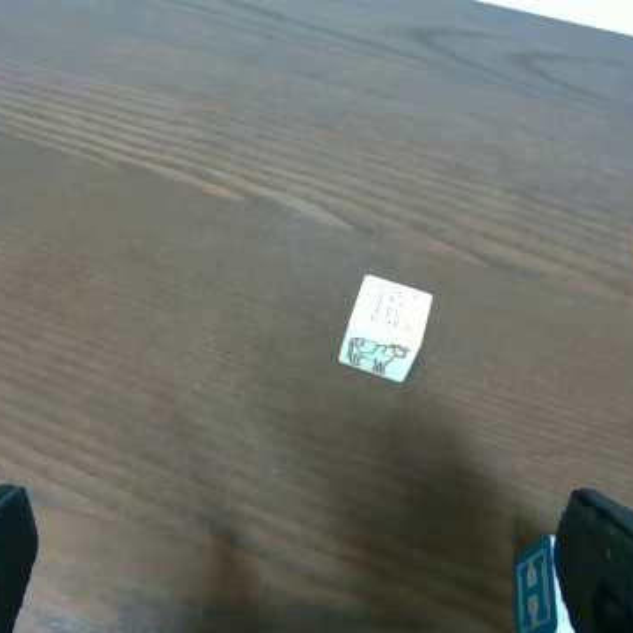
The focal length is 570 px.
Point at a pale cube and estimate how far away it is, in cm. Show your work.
Position in the image: (387, 329)
Edge pixels: (371, 373), (400, 285)
Apparent size = √((400 - 371)² + (373 - 285)²) = 93 px
Real size ≈ 4.0 cm
Depth = focal length × real size / apparent size = 570 × 4.0 / 93 = 24.5 cm
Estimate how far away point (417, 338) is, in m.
0.230
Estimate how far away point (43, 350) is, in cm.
24.1
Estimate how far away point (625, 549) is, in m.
0.076
